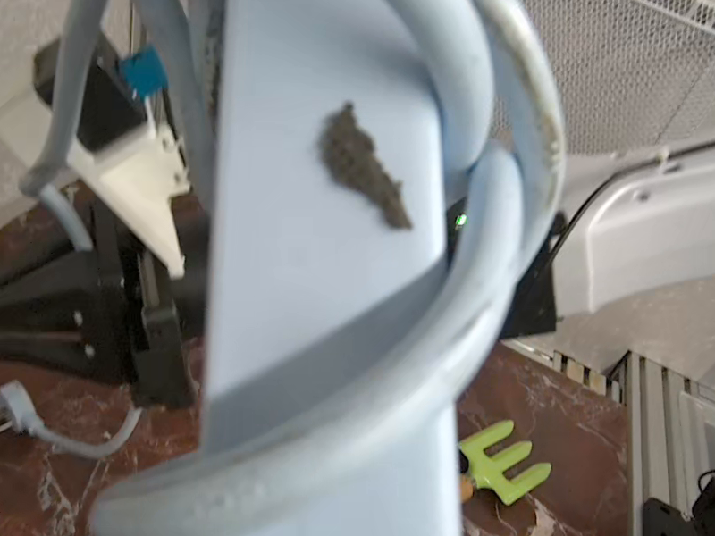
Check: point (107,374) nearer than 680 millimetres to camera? yes
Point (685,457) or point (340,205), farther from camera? point (685,457)
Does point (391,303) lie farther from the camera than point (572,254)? no
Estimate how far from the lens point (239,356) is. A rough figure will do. 60 millimetres
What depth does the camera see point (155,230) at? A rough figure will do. 243 millimetres
